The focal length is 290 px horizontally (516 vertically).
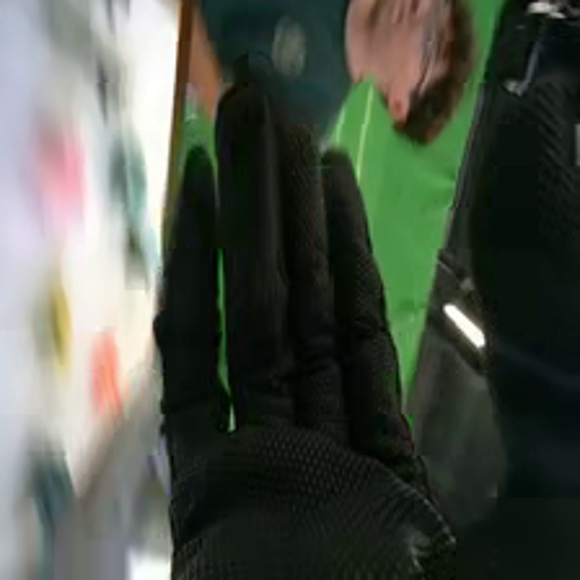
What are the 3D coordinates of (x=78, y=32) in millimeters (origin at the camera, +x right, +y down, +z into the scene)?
(-156, -105, 211)

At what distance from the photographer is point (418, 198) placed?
1.428 meters

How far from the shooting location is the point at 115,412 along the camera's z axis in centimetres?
35.4

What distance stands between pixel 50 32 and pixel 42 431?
0.555 ft

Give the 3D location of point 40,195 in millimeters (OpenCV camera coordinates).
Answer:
(-171, -35, 196)

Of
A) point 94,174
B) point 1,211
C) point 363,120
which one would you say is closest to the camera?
point 1,211

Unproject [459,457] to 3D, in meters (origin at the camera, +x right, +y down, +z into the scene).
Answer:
(1.266, 0.722, 2.206)

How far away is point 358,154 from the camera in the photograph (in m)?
1.391

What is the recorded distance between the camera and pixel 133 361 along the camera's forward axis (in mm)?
388

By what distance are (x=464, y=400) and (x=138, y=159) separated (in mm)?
2513

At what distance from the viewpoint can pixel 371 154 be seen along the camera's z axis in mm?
1395

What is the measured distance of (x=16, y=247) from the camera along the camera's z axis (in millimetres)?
185

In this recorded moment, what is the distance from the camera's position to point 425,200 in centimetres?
143.1

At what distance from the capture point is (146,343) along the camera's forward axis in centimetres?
42.3

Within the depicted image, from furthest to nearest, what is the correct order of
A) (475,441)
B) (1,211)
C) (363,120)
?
(475,441), (363,120), (1,211)

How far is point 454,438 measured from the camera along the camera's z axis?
2277 mm

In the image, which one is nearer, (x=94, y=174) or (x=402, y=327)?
(x=94, y=174)

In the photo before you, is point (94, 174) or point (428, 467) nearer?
point (94, 174)

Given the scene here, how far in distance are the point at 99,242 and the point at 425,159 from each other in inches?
56.81

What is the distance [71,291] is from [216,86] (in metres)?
0.676

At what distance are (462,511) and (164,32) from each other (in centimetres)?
249.3

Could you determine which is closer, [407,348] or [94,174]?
[94,174]

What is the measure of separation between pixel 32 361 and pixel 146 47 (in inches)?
7.95
